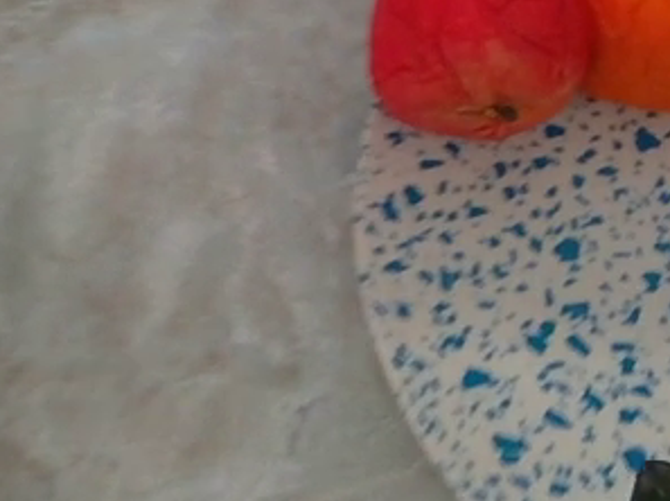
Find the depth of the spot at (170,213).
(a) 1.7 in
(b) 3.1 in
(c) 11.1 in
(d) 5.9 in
(c) 11.1 in
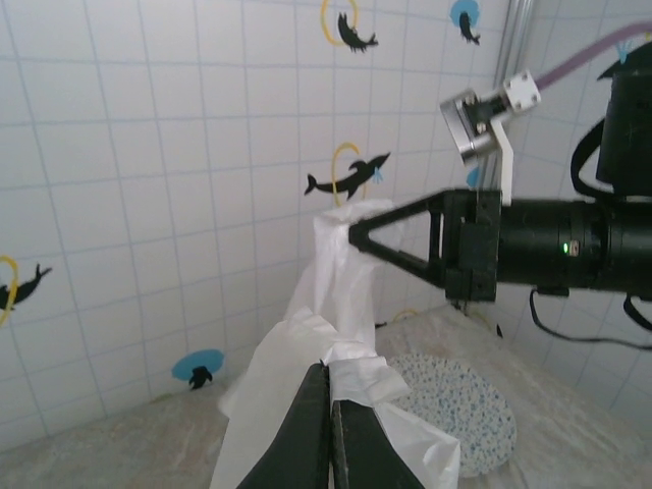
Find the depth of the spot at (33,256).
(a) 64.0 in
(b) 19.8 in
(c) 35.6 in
(b) 19.8 in
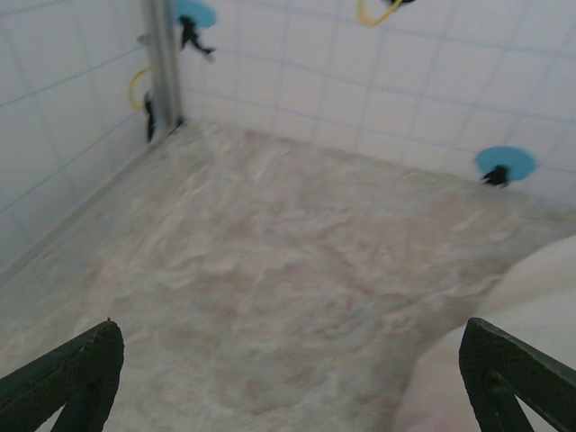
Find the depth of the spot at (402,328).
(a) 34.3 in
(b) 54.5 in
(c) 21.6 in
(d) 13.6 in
(d) 13.6 in
